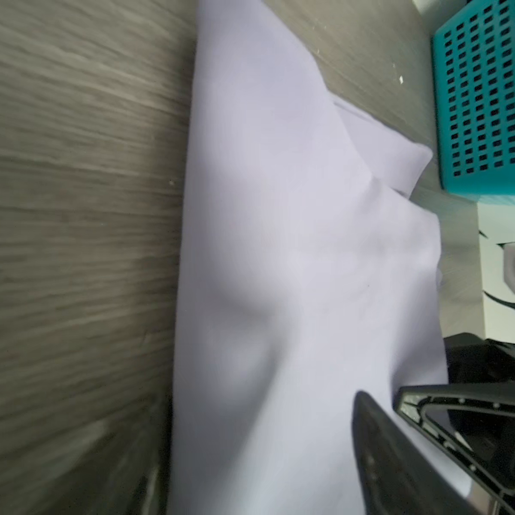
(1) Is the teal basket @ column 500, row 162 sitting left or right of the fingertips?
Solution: Right
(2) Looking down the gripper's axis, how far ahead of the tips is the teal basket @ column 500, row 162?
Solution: Roughly 10.1 in
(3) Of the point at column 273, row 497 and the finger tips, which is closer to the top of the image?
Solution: The finger tips
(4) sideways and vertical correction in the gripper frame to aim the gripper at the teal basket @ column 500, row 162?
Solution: Right: 10.6 in, then up: 1.0 in
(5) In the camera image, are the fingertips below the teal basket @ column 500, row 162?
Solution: Yes
